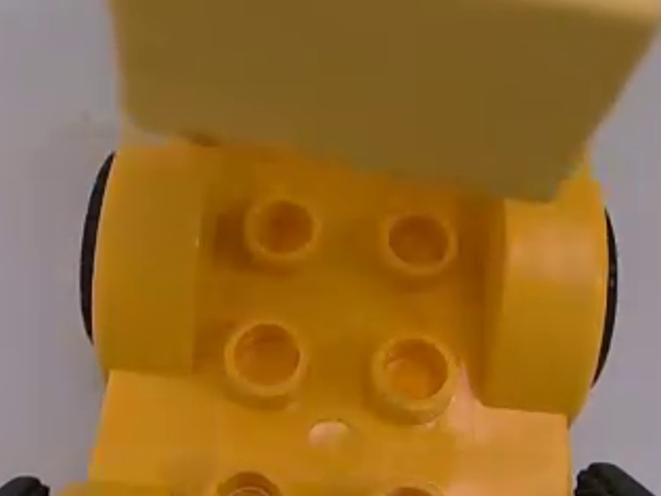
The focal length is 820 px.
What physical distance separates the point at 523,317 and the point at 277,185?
31mm

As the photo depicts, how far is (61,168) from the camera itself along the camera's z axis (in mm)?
123

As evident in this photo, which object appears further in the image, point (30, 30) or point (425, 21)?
point (30, 30)

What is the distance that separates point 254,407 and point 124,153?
0.101ft

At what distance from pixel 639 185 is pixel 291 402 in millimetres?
77

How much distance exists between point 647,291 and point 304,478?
67 mm

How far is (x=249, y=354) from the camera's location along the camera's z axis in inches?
3.45

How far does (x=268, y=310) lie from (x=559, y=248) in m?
0.03

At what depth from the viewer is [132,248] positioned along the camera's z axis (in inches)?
3.32

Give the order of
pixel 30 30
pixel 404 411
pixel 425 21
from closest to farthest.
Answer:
pixel 425 21 < pixel 404 411 < pixel 30 30

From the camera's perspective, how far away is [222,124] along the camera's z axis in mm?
60

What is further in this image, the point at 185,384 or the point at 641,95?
the point at 641,95

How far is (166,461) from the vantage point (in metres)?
0.08

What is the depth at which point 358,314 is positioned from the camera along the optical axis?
0.09 meters

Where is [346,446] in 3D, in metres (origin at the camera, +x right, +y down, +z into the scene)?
(0.002, 0.020, 0.085)

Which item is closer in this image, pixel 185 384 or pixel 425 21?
pixel 425 21

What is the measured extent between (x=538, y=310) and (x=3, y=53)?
96mm

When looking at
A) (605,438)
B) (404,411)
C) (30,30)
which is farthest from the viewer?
(30,30)

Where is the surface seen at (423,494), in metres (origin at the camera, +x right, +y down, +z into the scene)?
(0.009, 0.024, 0.081)

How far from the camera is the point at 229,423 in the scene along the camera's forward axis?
0.09 metres

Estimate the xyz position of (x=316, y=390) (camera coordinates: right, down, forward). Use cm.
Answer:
(-0.2, 1.5, 8.7)

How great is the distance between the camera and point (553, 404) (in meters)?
0.09

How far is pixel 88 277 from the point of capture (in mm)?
92
